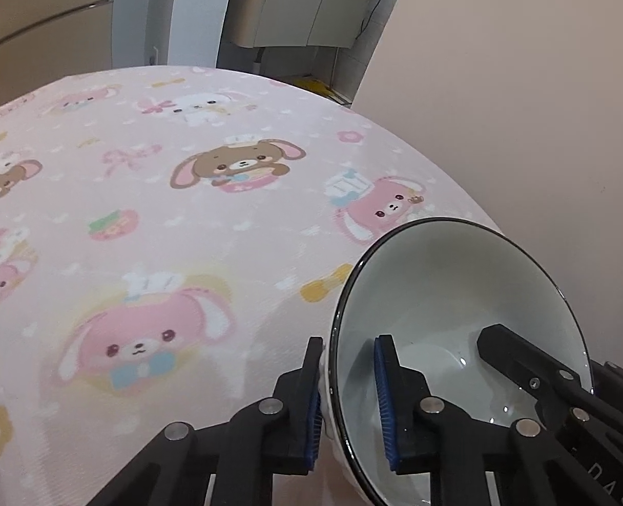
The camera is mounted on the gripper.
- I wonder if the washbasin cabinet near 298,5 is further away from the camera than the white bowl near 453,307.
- yes
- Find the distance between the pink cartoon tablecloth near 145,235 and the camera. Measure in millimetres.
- about 153mm
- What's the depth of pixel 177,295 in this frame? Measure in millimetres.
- about 138mm
